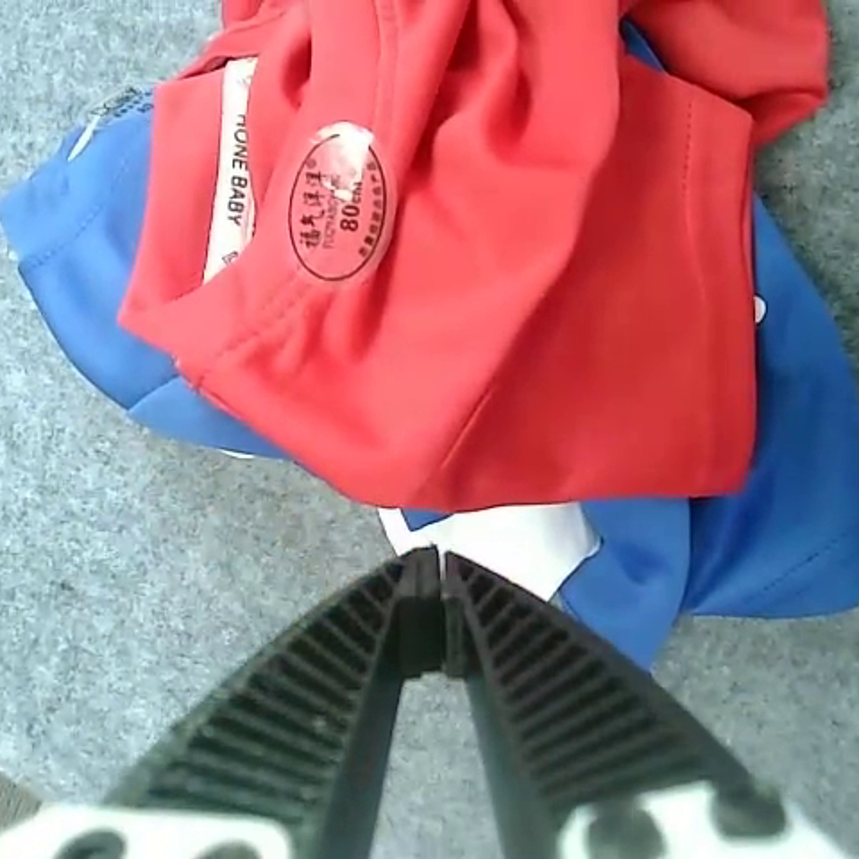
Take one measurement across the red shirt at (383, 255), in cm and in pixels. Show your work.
Real span ≈ 15.3 cm
Edges: (138, 255), (750, 255)
Apparent span = 750 - 138 = 612 px
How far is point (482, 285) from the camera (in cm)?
17.5
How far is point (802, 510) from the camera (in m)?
0.225
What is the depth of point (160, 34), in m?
0.293
